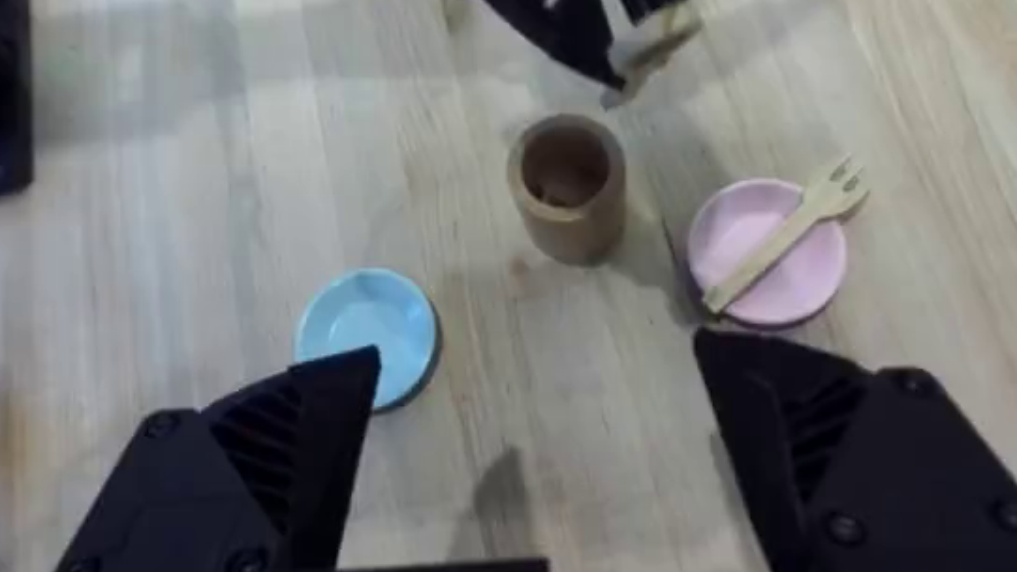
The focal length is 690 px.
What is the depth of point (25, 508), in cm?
38.6
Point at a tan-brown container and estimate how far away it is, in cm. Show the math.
Position in the image: (568, 158)
Edges: (566, 115), (566, 262)
Size in pixels = 262 - 115 = 147 px
Real size ~ 7.7 cm
Distance from the camera = focal length * real size / size in pixels = 690 * 7.7 / 147 = 36.1 cm
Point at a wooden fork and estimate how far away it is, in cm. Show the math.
Position in the image: (835, 192)
Edges: (703, 295), (860, 176)
Size in pixels = sqrt((860 - 703)**2 + (295 - 176)**2) = 197 px
Real size ~ 10.3 cm
Distance from the camera = focal length * real size / size in pixels = 690 * 10.3 / 197 = 36.1 cm
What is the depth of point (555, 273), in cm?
38.1
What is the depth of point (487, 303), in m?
0.382
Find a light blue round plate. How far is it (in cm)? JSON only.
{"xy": [371, 311], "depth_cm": 38.6}
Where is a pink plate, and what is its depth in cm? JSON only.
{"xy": [747, 209], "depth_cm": 37.0}
